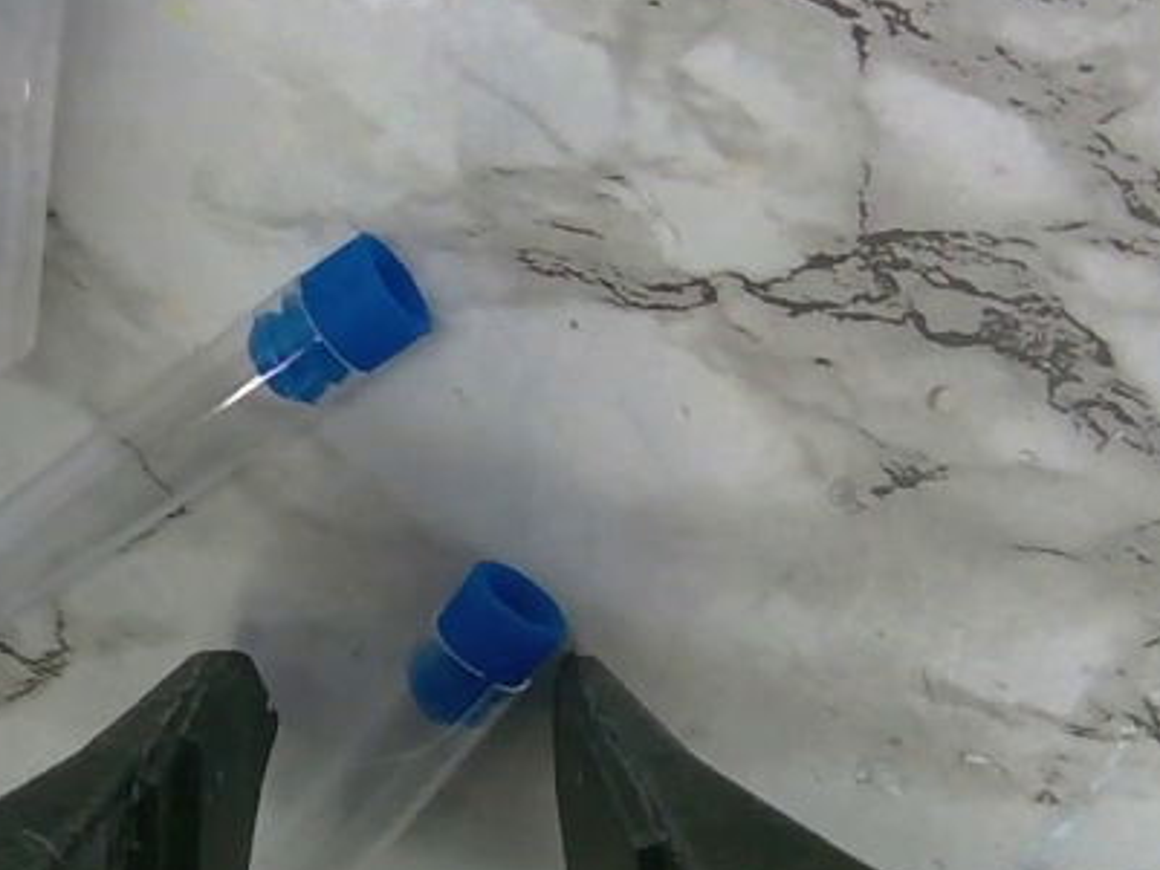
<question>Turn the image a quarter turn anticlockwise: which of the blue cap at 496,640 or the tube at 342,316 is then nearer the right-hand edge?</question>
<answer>The blue cap.</answer>
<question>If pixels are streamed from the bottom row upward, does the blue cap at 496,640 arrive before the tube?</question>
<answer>Yes.</answer>
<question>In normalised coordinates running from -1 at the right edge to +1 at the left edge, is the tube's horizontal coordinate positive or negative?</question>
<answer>Positive.</answer>
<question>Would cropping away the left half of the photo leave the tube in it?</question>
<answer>No.</answer>
